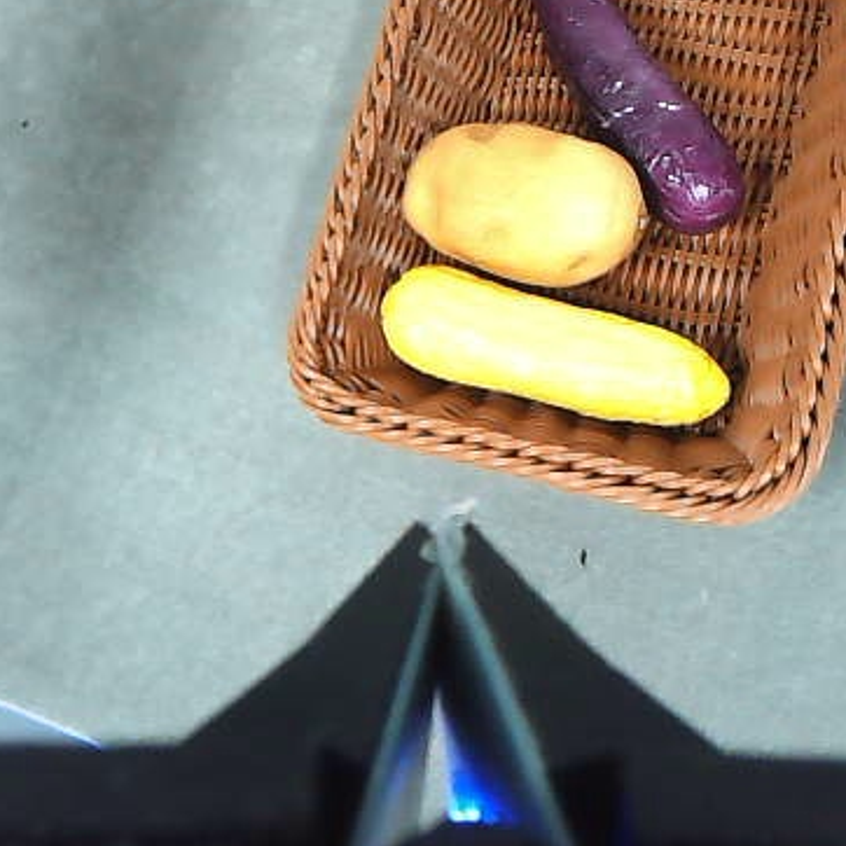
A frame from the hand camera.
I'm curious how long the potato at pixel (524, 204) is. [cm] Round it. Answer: 9 cm
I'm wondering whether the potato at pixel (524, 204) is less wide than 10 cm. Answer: Yes
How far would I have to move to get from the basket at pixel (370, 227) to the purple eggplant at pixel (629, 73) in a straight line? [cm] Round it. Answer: 11 cm
